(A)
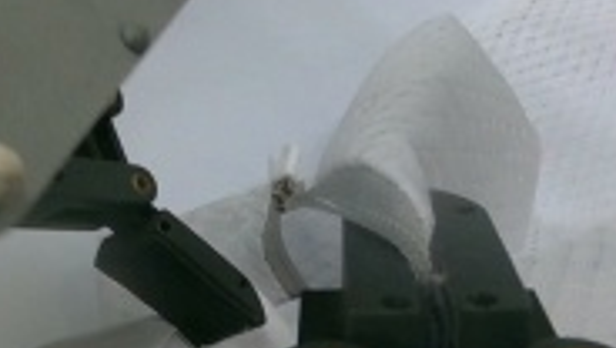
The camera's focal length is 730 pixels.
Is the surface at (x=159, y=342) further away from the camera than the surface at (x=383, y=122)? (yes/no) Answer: yes
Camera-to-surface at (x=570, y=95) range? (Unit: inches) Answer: 10.2
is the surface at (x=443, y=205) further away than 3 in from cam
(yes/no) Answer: yes
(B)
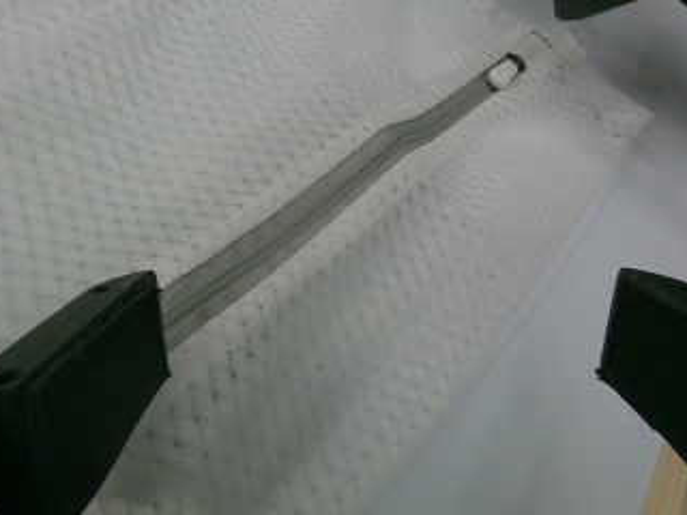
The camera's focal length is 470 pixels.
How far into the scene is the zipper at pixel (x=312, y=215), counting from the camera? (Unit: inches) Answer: 6.4
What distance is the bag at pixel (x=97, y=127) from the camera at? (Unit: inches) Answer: 6.1
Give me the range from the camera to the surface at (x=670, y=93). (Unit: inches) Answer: 11.3
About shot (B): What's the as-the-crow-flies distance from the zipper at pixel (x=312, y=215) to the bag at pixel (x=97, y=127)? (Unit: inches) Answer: 3.1
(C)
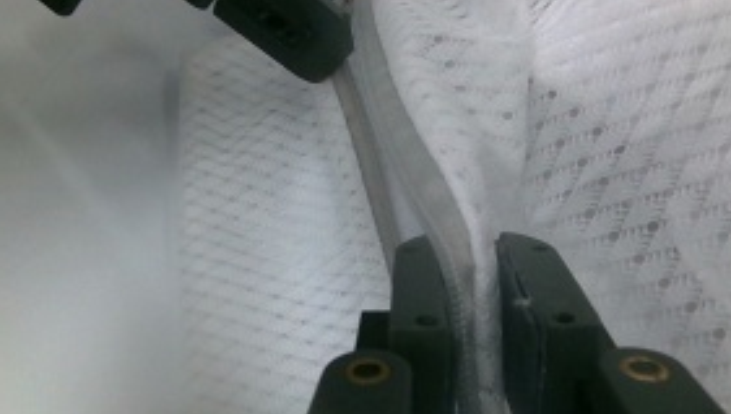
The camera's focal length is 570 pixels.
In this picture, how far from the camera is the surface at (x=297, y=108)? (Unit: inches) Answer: 7.7
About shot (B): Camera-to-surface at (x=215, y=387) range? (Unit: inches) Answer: 5.2
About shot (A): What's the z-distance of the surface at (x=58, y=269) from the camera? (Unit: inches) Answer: 10.0
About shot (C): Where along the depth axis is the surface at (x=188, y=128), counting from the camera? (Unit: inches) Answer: 8.2
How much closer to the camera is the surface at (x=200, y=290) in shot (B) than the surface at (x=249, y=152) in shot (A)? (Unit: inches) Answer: 5.0
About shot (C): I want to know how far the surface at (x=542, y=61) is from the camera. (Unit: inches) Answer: 6.7
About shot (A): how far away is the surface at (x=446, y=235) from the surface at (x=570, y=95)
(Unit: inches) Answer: 6.3
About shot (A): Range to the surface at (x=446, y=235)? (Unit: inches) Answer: 4.7
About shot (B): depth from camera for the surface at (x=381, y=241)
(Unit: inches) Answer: 6.6
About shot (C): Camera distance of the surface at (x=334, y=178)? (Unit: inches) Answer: 7.0
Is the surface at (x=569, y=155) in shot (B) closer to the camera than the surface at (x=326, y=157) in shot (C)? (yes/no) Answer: no
